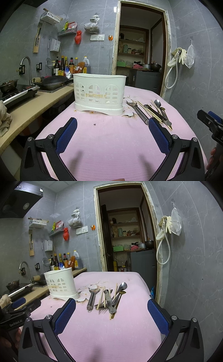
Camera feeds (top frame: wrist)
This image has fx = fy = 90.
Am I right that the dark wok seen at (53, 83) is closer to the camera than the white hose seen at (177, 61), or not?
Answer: Yes.
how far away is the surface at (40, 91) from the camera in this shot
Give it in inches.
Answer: Its depth is about 16 inches.
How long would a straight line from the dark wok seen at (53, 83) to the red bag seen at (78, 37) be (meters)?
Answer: Approximately 0.66 meters.
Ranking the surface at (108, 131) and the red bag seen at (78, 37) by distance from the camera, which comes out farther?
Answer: The red bag seen at (78, 37) sits farther back.
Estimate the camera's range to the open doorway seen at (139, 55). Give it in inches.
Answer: I'd say 81 inches.
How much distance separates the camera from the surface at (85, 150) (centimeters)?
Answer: It's 14 centimeters away.
